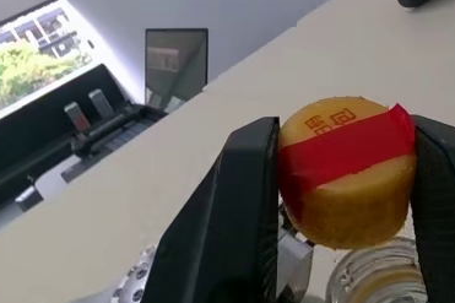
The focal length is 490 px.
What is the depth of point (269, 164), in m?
0.075
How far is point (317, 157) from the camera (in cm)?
8.8
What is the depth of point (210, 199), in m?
0.070
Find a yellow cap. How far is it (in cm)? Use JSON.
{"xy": [346, 173], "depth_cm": 8.5}
